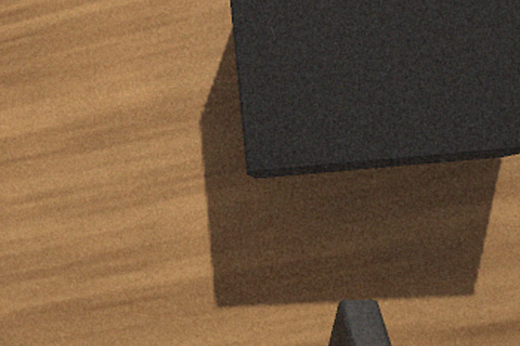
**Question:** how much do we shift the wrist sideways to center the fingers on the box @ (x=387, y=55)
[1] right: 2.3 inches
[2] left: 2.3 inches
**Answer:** [1]

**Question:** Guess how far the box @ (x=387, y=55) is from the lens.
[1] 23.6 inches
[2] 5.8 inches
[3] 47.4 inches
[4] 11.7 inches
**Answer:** [2]

